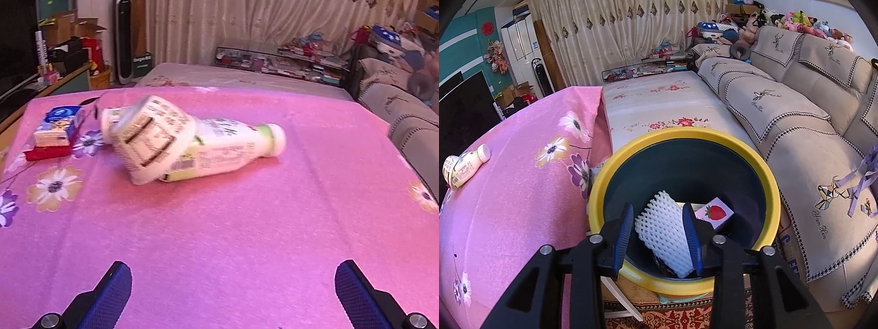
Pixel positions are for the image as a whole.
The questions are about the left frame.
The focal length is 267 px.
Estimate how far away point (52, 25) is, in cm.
126.1
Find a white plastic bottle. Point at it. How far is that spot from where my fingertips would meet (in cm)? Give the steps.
Where the fingertips would meet: at (229, 263), depth ~ 13.1 cm
White plastic bottle: at (228, 151), depth ~ 26.1 cm
Ahead = object depth - fingertip depth = 26.1 - 13.1 = 13.0 cm
Right of the fingertips ~ -0.1 cm
Down from the fingertips ~ -7.6 cm
Total distance = sqrt(ahead**2 + right**2 + down**2) = sqrt(13.0**2 + (-0.1)**2 + (-7.6)**2) = 15.1 cm
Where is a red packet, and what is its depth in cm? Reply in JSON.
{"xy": [46, 154], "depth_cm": 27.6}
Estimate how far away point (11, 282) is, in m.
0.161
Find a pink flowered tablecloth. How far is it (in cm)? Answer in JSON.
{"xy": [233, 220], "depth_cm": 24.4}
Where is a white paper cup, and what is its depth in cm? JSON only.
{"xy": [151, 138], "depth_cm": 22.0}
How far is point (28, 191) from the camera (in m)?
0.236
